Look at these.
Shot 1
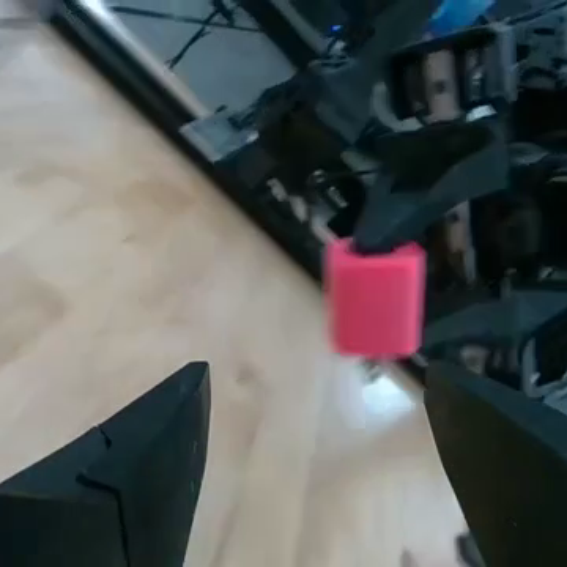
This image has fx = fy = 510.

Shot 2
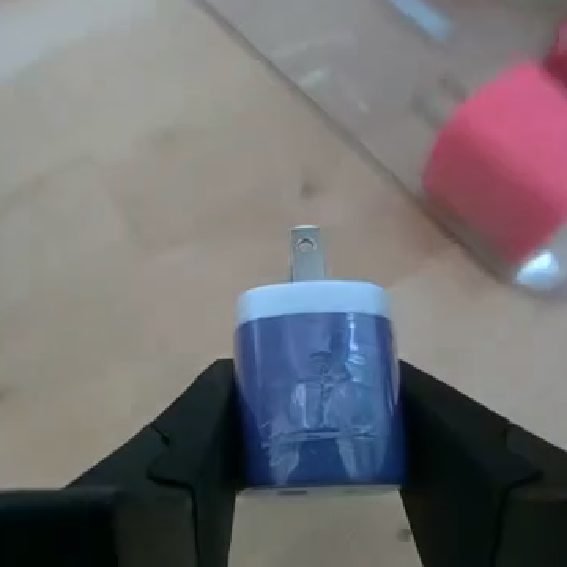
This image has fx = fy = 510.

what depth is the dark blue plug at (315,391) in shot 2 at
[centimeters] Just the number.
8.1
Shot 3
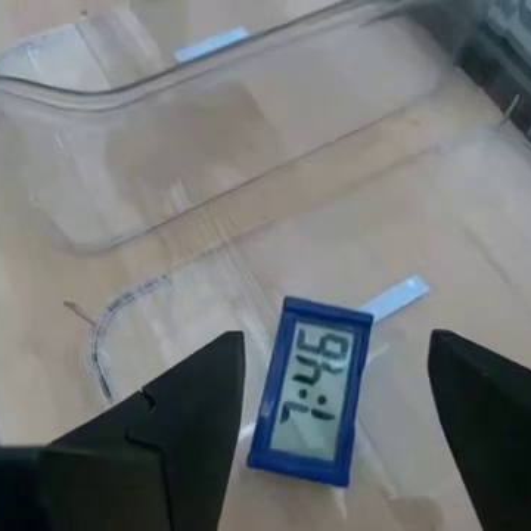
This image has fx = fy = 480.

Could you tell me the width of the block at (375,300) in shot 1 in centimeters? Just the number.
3.6
